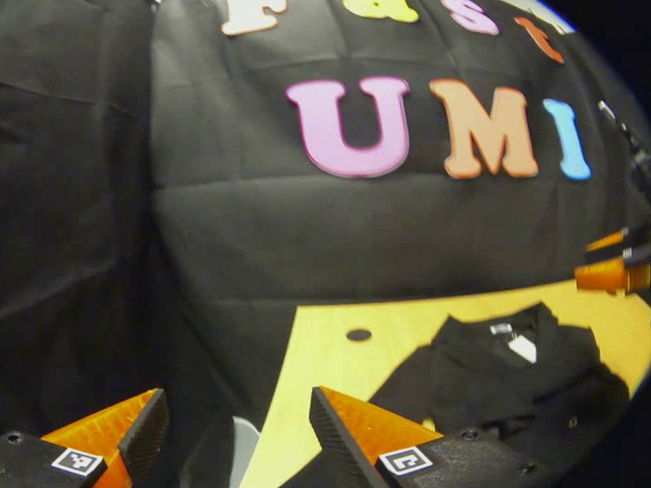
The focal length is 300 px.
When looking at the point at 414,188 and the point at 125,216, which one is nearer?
the point at 125,216

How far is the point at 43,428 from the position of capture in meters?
0.188

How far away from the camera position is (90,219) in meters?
0.409

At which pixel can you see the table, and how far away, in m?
(327,352), 0.500 m

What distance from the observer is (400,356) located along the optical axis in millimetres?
471

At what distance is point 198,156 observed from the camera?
73.5cm

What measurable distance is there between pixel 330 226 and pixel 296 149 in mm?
247

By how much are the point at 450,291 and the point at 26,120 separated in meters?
1.051

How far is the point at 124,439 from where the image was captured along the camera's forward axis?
0.215ft

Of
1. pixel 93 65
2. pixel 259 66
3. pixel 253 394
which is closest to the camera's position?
pixel 93 65

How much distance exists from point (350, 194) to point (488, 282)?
50.3 cm

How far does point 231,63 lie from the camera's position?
0.690m

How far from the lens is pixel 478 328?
507 mm

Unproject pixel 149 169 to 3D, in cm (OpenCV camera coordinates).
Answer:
(-49.6, -25.8, 70.8)

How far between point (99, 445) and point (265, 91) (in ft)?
2.859

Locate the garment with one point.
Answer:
(505,379)

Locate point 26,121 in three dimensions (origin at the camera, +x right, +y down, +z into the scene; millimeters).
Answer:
(-430, -235, 223)

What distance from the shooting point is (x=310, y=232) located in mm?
770

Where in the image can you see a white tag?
(522, 348)

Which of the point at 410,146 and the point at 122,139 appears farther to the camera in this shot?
the point at 410,146
